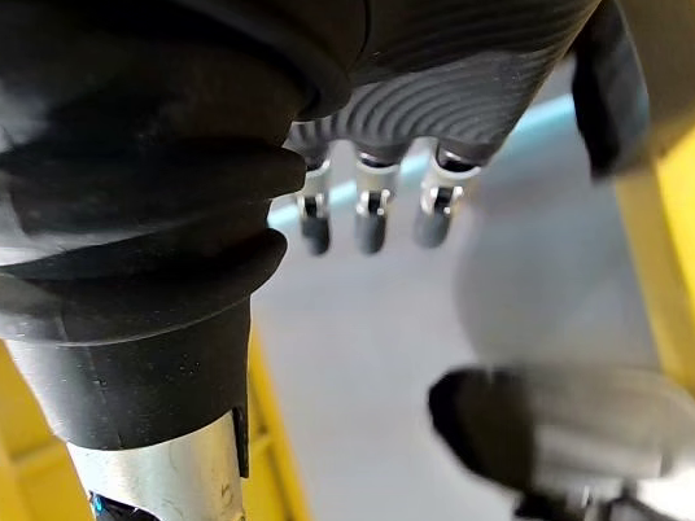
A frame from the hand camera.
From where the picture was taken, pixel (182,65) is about 5 cm away.
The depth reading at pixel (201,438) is 7 cm.
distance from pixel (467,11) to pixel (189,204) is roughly 5 cm
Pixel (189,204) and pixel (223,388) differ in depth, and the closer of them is pixel (189,204).
